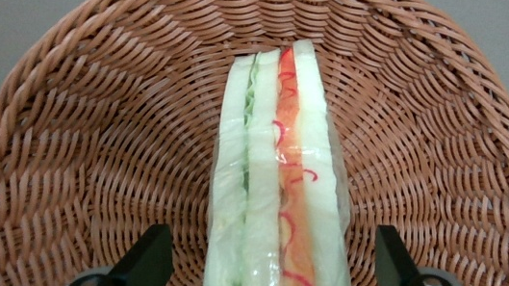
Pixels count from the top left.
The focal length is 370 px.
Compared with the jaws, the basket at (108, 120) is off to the left.
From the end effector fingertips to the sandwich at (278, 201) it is 3.2 cm.
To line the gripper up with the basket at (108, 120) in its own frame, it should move 10.4 cm left and 3.9 cm up.
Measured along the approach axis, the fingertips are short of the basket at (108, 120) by 6.5 cm.
